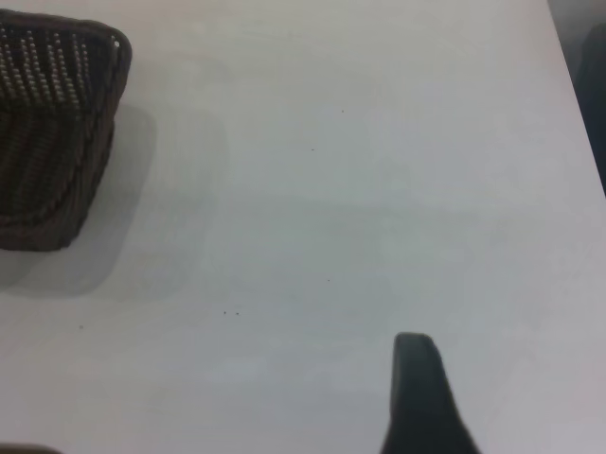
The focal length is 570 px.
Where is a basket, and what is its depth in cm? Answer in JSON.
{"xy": [63, 66], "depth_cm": 50.1}
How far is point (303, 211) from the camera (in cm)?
51.1
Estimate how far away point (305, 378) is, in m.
0.433
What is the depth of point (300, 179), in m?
0.529
